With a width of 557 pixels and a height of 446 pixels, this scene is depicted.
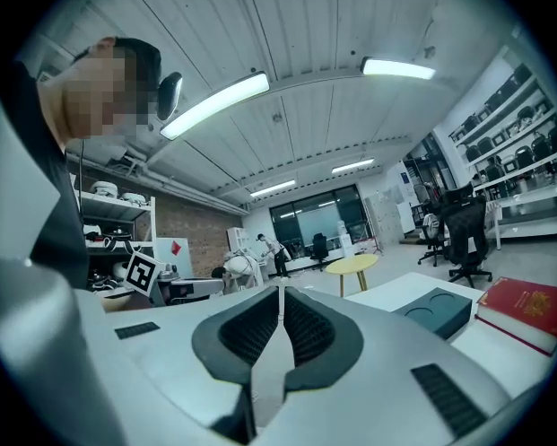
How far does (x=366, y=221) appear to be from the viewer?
4244 mm

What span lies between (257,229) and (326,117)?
390.7 centimetres

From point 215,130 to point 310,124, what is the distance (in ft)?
5.094

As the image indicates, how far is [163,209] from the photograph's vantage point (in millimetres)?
2108

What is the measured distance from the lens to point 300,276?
392.6 cm

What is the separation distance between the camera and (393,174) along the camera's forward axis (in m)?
3.882

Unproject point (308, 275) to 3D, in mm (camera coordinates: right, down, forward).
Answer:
(893, 1562, 3794)

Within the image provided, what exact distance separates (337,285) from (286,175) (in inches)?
121.29

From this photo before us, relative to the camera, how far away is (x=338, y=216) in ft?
14.505

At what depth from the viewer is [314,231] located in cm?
456.0

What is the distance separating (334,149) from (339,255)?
3.327 meters

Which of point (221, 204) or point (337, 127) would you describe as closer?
point (337, 127)

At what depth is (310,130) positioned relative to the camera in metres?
2.139

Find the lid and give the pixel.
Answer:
(433, 312)

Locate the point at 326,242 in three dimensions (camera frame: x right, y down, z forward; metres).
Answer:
(1.540, 0.644, 4.231)

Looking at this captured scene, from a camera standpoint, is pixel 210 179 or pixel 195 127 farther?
pixel 210 179

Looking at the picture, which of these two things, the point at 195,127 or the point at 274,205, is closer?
the point at 195,127

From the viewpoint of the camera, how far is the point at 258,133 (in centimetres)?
199.0
